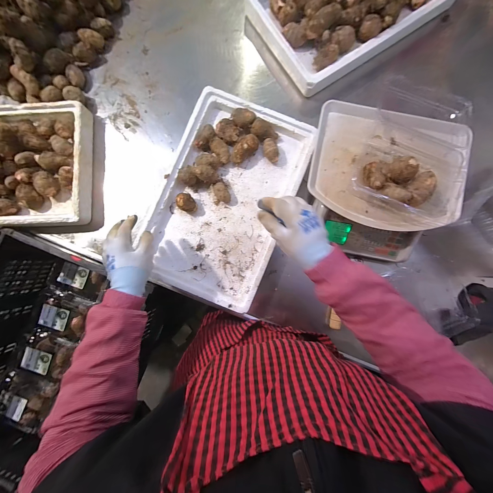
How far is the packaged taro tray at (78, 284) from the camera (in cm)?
66.1
